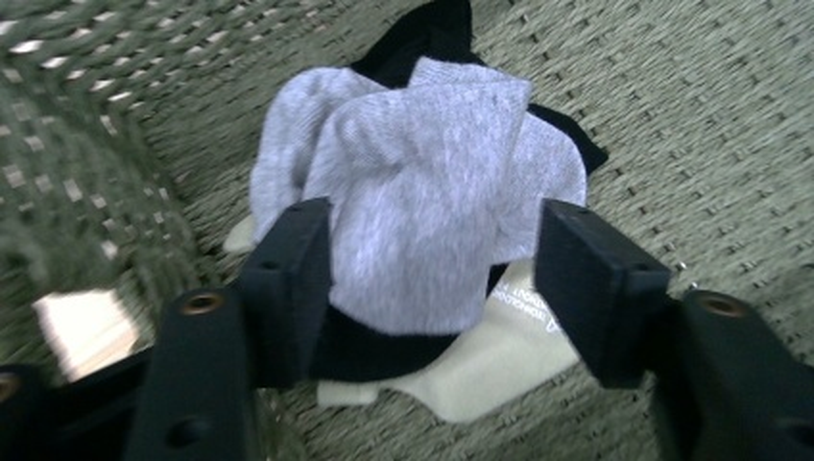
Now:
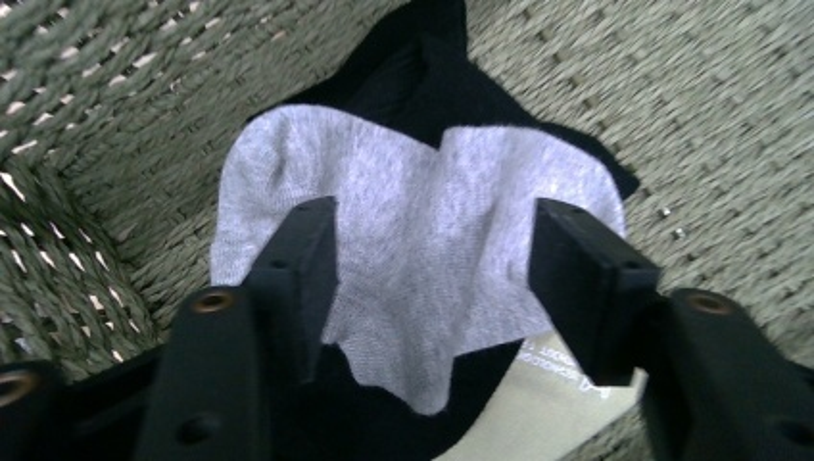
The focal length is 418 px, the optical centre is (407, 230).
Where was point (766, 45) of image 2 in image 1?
[730, 54]
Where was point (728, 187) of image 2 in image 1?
[692, 173]
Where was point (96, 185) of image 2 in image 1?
[166, 135]
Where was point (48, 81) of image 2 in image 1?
[148, 43]
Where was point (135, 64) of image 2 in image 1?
[208, 38]
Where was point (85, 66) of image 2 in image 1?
[174, 34]
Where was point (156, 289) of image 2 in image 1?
[201, 221]
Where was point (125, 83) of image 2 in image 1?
[200, 53]
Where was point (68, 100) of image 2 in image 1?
[157, 61]
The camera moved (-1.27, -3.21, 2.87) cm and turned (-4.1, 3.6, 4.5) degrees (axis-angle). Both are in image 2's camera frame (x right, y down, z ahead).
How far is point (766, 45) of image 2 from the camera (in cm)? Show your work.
Same point in image 1: (730, 54)
Lens distortion: small
Without the rotation = (730, 54) rotated by (4.1, -3.6, -4.5) degrees = (685, 3)
Parallax in x = 685 - 766 = -81 px
Pixels from centre = 685 - 407 = 278 px
Depth = (focal length × move right - pixels from centre × move ahead) / parallax = (418 × (-1.27) - 278 × 2.87) / (-81) = (-530.86 - 797.86) / (-81) = -1328.72 / (-81) = 16.4 cm
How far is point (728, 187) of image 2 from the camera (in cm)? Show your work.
Same point in image 1: (692, 173)
Lens distortion: small
Without the rotation = (692, 173) rotated by (4.1, -3.6, -4.5) degrees = (652, 124)
Parallax in x = 652 - 728 = -76 px
Pixels from centre = 652 - 407 = 245 px
Depth = (focal length × move right - pixels from centre × move ahead) / parallax = (418 × (-1.27) - 245 × 2.87) / (-76) = (-530.86 - 703.15) / (-76) = -1234.01 / (-76) = 16.2 cm
